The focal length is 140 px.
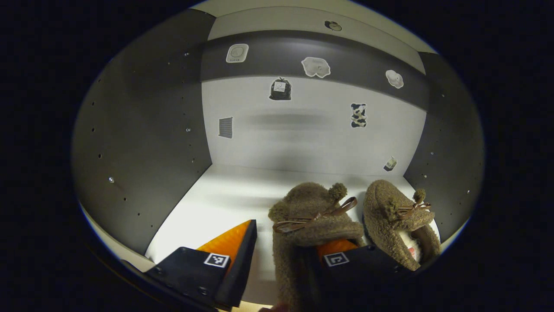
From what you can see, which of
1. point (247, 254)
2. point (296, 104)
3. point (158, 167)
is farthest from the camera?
point (296, 104)

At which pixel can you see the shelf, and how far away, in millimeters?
(216, 195), 204 millimeters

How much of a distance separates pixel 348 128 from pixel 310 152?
0.089 meters

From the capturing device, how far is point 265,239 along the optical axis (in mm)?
138

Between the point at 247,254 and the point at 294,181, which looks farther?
the point at 294,181

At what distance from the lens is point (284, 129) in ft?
0.776

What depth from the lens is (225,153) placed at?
0.280 meters

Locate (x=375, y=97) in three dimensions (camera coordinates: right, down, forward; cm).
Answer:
(17.5, -12.0, 17.2)

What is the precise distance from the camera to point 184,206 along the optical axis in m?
0.170

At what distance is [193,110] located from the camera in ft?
0.634

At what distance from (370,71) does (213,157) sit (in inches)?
14.59

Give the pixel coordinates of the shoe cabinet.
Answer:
(143, 130)

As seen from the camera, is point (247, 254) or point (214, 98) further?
point (214, 98)

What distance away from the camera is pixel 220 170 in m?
0.267

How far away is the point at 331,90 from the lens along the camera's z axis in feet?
0.601

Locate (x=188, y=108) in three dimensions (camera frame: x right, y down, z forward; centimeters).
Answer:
(-14.1, -9.1, 18.0)

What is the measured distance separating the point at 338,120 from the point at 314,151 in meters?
0.080

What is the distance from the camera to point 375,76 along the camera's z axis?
0.148 m
